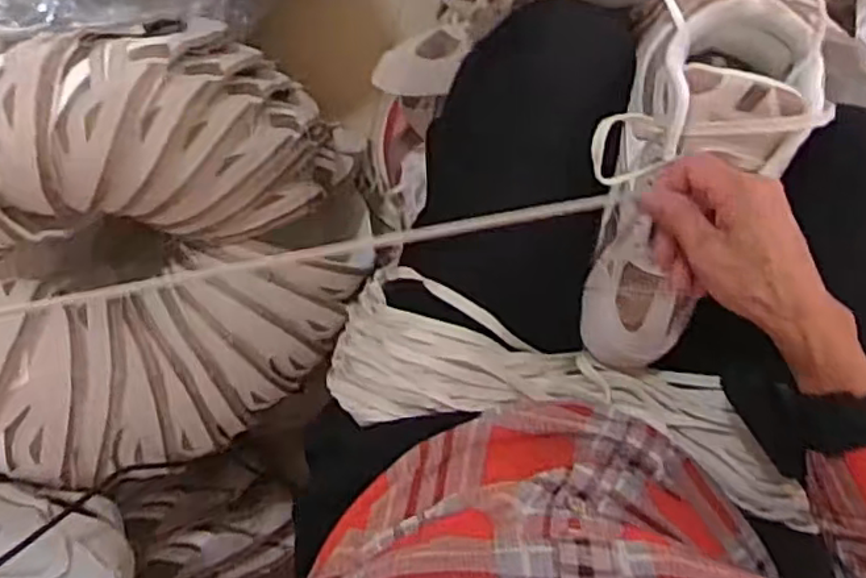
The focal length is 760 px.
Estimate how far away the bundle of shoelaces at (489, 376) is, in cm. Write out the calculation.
Opposite edges: (326, 376), (804, 492)
Actual span ≈ 34.1 cm
Span in pixels = √((804 - 326)² + (492 - 376)²) = 492 px
Depth = focal length · actual span / span in pixels = 760 · 34.1 / 492 = 52.7 cm
